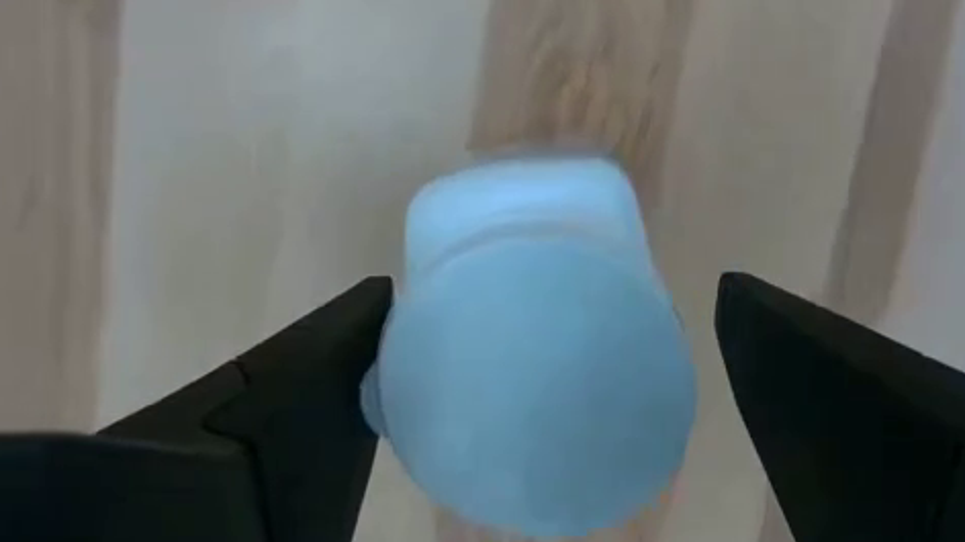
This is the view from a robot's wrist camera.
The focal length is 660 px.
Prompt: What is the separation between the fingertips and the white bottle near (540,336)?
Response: 33 mm

